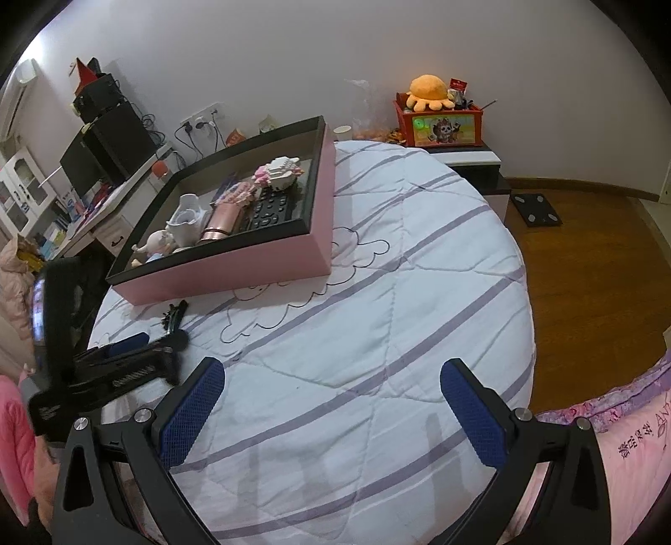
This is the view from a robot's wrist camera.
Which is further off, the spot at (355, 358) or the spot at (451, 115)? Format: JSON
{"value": "spot at (451, 115)"}
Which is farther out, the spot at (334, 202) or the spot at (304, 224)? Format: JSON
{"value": "spot at (334, 202)"}
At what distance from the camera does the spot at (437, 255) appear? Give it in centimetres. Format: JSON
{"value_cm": 18.9}
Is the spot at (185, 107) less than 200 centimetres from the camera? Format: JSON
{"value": true}
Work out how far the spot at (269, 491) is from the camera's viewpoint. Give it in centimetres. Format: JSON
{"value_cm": 12.1}
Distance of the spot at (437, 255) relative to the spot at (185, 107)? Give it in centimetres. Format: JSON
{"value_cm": 135.6}
